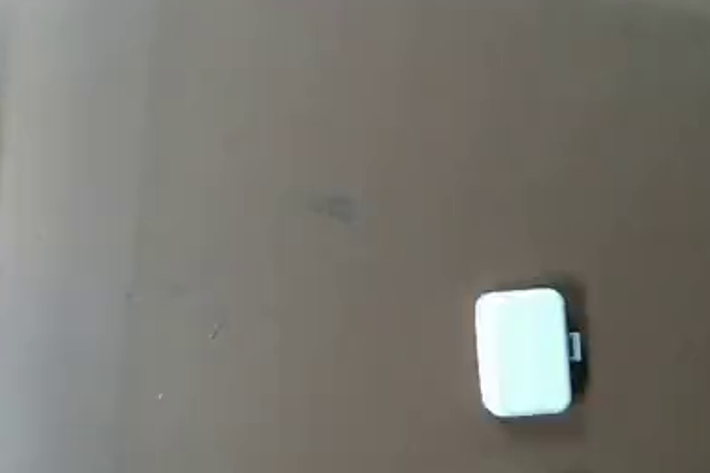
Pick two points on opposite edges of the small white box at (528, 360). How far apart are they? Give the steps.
Real span ~ 10.7 cm
Endpoints: (523, 291), (533, 414)
Apparent span = sqrt((533 - 523)**2 + (414 - 291)**2) = 123 px
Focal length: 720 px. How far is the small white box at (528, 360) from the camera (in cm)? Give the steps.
Depth = focal length * real span / apparent span = 720 * 10.7 / 123 = 62.6 cm
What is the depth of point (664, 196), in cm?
65.7
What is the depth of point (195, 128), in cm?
64.3
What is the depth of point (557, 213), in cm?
65.4
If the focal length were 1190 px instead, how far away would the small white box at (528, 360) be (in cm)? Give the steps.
Depth = focal length * real span / apparent span = 1190 * 10.7 / 123 = 103.5 cm
